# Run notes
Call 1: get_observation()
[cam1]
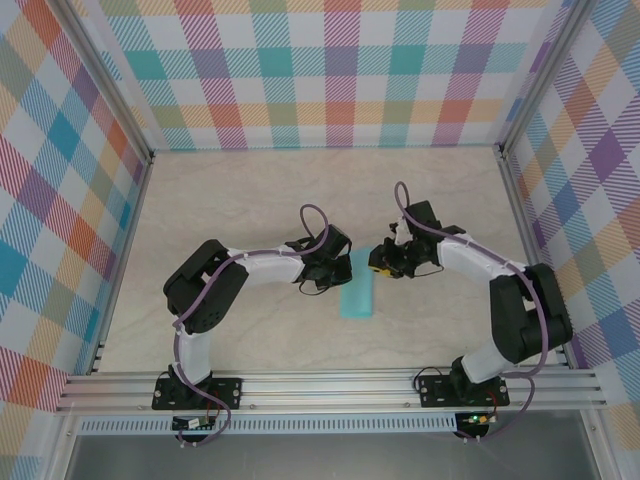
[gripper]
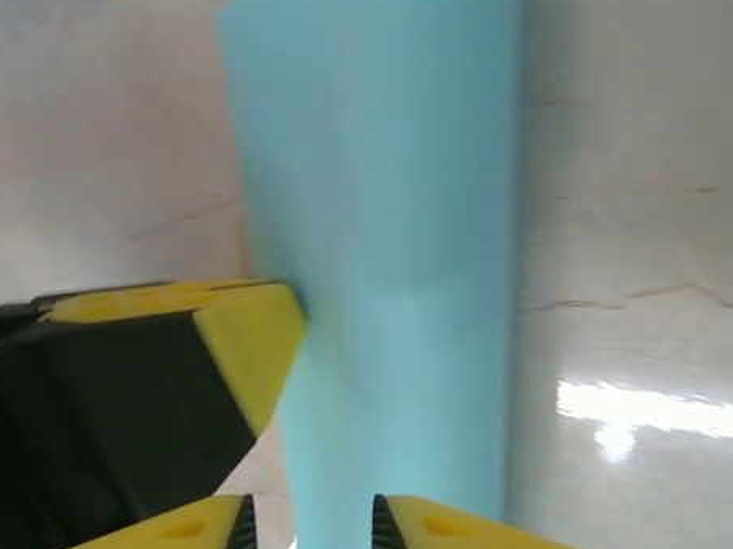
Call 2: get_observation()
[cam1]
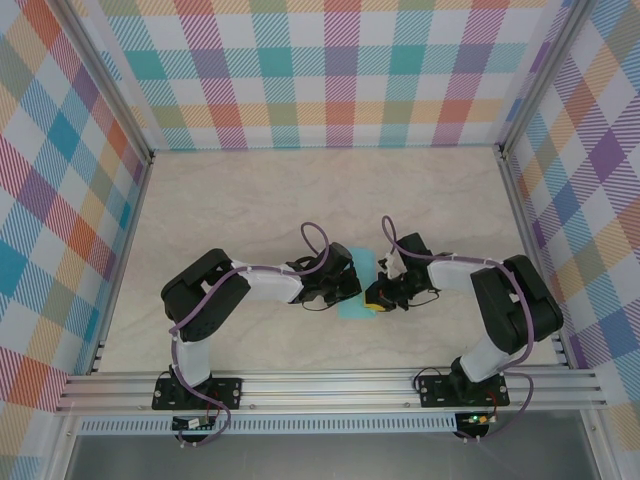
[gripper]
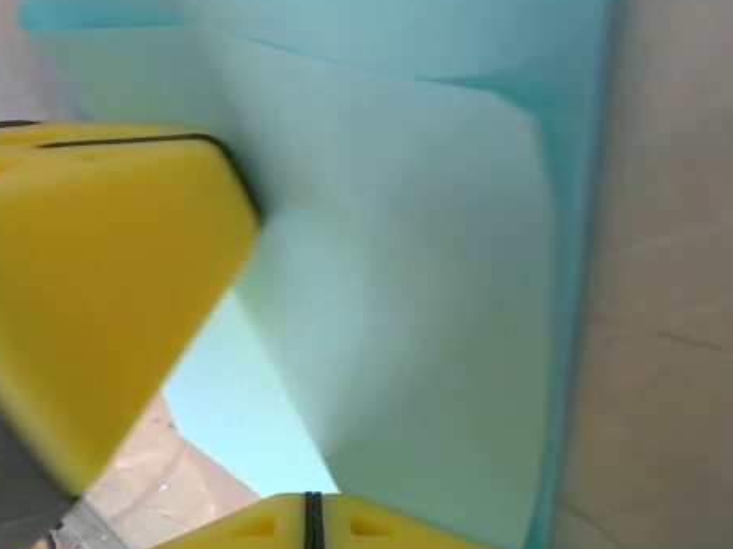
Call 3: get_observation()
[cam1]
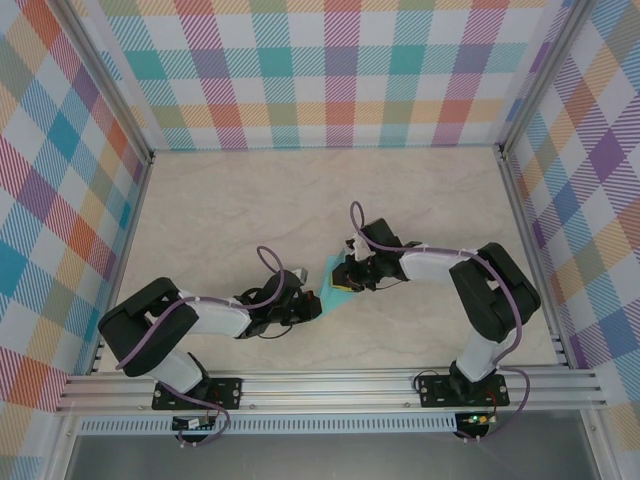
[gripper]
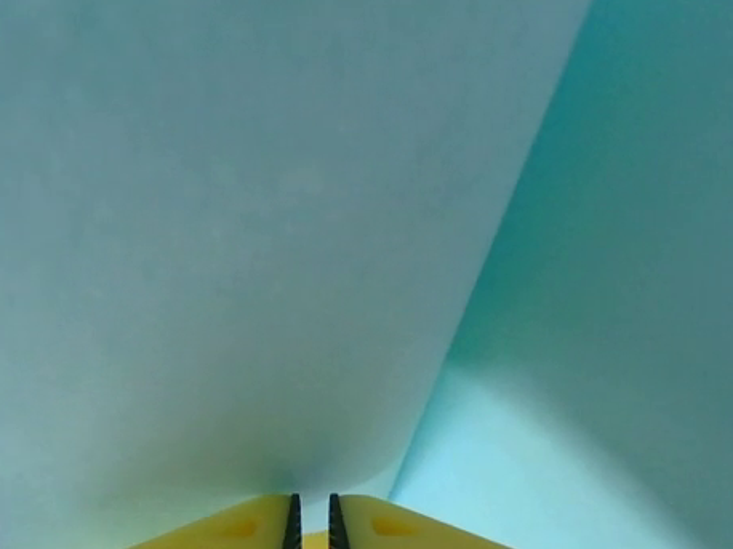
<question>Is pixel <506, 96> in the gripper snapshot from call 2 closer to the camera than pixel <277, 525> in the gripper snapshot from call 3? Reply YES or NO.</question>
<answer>YES</answer>
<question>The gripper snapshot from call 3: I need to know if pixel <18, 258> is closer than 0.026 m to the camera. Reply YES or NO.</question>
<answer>NO</answer>
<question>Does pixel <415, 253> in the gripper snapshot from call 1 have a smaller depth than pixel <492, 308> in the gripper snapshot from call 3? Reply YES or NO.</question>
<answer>NO</answer>
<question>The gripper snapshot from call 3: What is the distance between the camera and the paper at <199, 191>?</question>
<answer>About 0.067 m</answer>
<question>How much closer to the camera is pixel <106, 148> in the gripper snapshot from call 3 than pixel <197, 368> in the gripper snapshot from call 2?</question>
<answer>0.068 m</answer>
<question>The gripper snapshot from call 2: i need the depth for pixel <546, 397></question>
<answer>About 0.067 m</answer>
